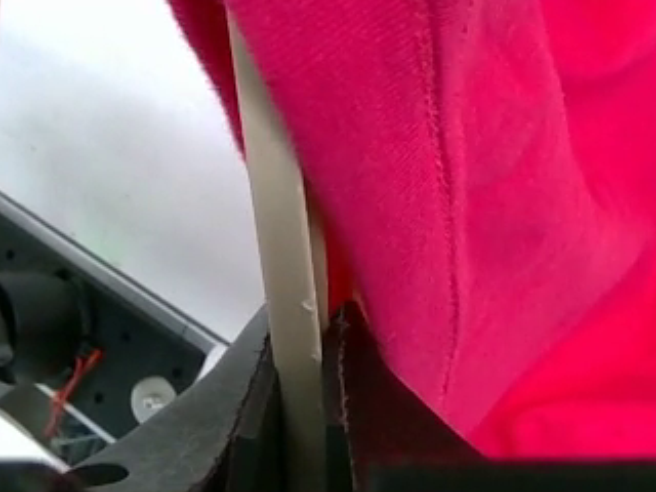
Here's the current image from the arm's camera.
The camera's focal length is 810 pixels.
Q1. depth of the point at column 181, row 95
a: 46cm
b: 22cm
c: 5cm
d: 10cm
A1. a

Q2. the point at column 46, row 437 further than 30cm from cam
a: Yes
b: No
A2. a

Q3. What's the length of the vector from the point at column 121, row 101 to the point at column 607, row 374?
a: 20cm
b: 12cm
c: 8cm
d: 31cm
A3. d

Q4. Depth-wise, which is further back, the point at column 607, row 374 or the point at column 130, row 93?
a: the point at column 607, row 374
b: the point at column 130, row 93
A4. b

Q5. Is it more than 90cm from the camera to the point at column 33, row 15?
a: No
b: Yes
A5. a

